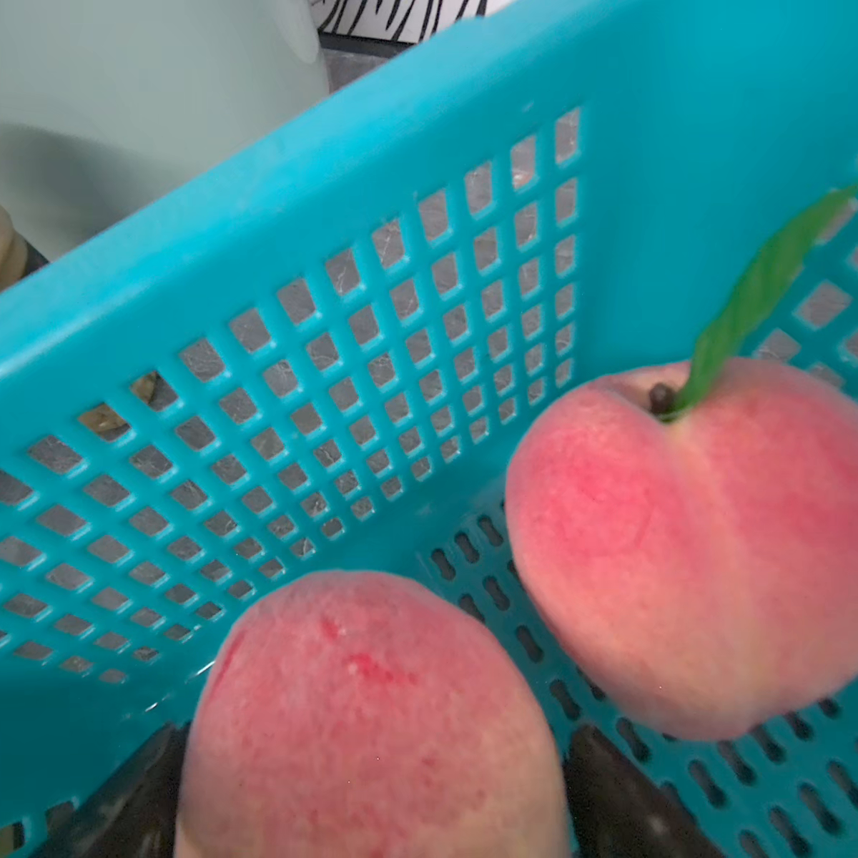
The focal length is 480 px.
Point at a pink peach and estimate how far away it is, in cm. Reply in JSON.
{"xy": [366, 714], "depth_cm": 7.2}
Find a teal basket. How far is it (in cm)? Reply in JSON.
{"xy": [149, 296], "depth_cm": 8.0}
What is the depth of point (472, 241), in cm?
10.4
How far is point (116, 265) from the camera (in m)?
0.080
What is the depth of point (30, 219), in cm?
19.2
